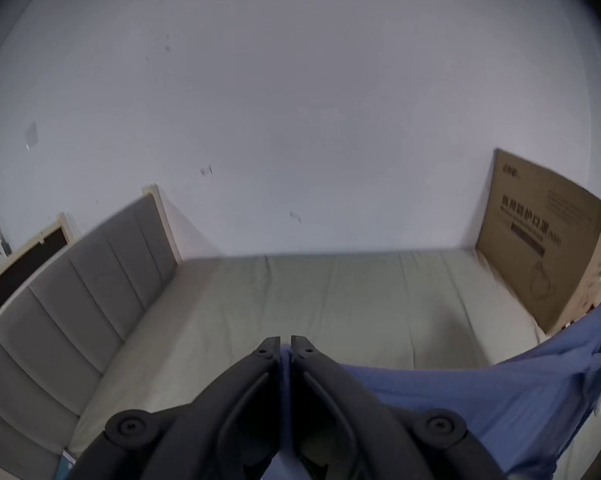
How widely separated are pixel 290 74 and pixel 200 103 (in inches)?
13.42

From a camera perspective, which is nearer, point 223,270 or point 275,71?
point 275,71

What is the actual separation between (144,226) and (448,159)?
4.066 feet

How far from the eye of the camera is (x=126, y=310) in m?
0.557

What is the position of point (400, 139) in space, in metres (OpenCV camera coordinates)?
(0.377, -0.376, 0.712)

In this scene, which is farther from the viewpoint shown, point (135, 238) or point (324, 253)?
point (324, 253)

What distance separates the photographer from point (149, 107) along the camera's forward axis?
63.8cm

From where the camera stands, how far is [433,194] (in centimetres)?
80.3

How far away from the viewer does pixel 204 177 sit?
0.792 m

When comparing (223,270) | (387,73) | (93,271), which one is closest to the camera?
(93,271)

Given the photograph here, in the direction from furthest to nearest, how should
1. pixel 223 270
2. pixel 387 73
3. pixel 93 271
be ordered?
pixel 223 270 → pixel 387 73 → pixel 93 271

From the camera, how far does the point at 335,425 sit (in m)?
0.054

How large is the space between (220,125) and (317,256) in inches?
25.32

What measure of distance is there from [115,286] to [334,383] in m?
0.766

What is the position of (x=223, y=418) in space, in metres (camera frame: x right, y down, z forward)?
(-0.022, 0.053, 0.048)

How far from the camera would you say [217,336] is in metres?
0.563

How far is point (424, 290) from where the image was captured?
0.676 metres

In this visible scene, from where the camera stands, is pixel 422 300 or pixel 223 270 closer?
pixel 422 300

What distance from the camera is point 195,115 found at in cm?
67.4

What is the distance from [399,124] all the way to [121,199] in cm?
126.7

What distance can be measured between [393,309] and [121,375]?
854 mm

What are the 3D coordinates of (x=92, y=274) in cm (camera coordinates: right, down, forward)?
(-60.4, 9.4, 43.7)

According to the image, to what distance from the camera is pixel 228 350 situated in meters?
0.520
